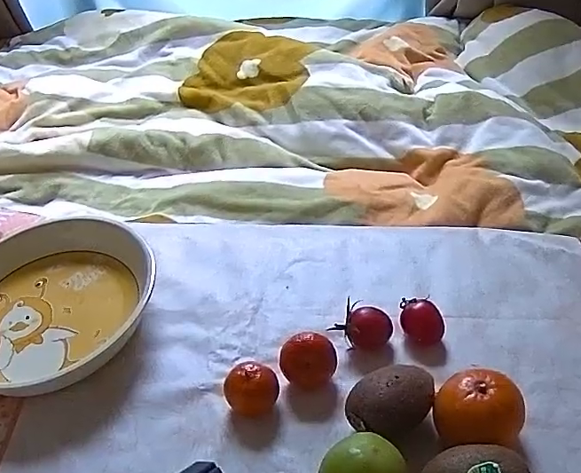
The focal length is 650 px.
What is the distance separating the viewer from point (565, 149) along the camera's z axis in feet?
3.233

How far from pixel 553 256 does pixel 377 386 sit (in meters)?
0.233

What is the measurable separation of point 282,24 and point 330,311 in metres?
1.105

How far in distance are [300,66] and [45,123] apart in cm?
48.7

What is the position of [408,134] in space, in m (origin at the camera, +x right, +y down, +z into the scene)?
(0.182, -0.163, 1.029)

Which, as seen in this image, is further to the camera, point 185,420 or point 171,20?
point 171,20

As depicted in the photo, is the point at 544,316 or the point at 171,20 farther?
the point at 171,20

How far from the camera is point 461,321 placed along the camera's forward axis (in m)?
0.497

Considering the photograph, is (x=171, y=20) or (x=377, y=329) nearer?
(x=377, y=329)

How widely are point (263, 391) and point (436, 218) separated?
51.1 centimetres

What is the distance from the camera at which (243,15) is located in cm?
172.0

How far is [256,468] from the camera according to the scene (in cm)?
41.0

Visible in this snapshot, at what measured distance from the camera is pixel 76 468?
420mm

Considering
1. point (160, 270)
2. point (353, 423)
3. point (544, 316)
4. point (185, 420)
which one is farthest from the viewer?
point (160, 270)

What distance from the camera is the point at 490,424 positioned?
0.381 m

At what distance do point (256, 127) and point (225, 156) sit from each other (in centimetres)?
8.7

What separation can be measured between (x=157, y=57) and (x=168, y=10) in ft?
1.589

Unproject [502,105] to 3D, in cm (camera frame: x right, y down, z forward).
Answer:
(34.4, -22.4, 104.8)

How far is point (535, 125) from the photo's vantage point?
1016mm

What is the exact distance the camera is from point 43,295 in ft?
1.813

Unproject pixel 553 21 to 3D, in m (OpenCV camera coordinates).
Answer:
(0.502, -0.443, 1.202)

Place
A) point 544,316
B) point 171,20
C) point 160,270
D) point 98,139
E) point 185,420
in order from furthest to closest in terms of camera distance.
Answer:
point 171,20 > point 98,139 > point 160,270 > point 544,316 > point 185,420

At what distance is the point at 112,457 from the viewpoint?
424mm
